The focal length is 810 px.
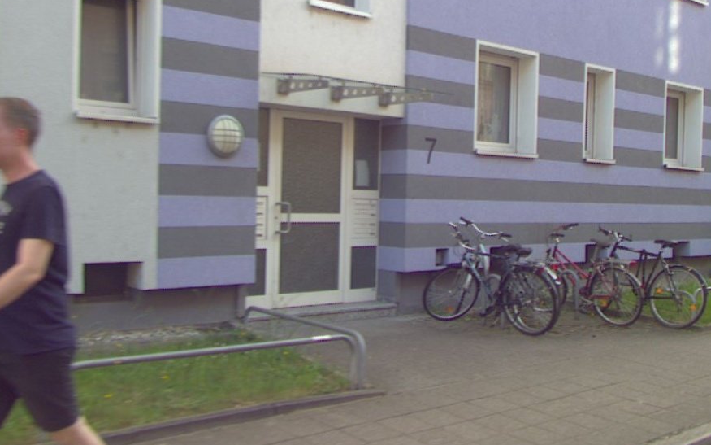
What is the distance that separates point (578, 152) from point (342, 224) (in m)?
4.08

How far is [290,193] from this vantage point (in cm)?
890

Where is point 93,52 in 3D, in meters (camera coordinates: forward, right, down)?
(7.34, -2.41, -1.50)

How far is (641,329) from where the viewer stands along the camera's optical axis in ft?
29.2

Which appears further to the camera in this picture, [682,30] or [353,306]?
[682,30]

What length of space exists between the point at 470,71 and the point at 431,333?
3.49m

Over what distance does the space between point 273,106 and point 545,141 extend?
4.19 meters

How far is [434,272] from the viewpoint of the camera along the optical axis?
31.3 feet

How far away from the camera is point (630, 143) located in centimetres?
1246

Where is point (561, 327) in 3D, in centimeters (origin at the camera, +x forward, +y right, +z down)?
(887, 225, 110)

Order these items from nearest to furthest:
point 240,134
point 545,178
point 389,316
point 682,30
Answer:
point 240,134
point 389,316
point 545,178
point 682,30

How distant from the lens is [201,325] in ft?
25.3

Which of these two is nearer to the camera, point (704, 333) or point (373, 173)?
point (704, 333)

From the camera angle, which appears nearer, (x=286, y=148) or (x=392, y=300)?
(x=286, y=148)

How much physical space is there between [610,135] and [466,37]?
351 cm

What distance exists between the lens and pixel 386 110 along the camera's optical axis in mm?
9264

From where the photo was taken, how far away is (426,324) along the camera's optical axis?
873 centimetres

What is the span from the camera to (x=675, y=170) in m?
13.3

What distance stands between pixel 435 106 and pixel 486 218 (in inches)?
63.5

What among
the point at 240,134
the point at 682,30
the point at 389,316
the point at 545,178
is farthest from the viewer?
the point at 682,30

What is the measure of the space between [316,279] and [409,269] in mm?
1271

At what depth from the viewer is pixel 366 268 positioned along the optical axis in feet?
32.3

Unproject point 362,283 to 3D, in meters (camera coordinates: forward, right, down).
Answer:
(9.73, 0.09, 0.71)
